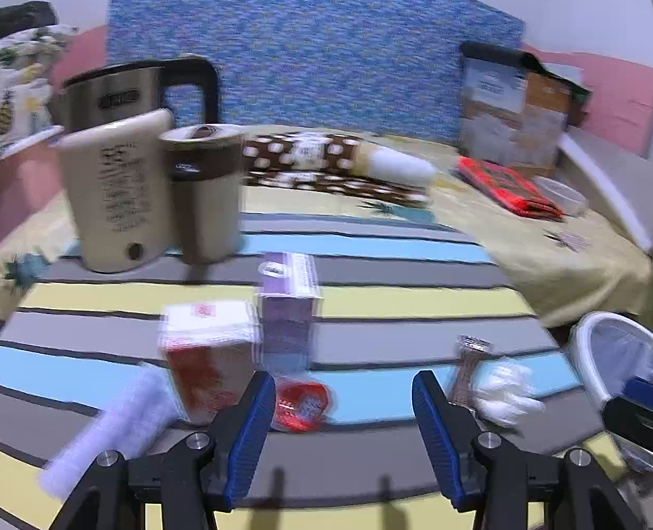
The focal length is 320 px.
does the point at (206, 480) exceed 4 centimeters in distance from the camera
Answer yes or no.
Yes
Let me know the depth of the point at (148, 163).
About 27.6 centimeters.
camera-to-point at (348, 83) minus camera-to-point at (126, 314)?
By about 98.3 centimeters.
Tell me which of the point at (620, 305) and the point at (98, 274) is more distant from the lens.
It's the point at (620, 305).
Estimate the distance between the camera and the point at (250, 345).
About 15.8 centimeters from the camera.
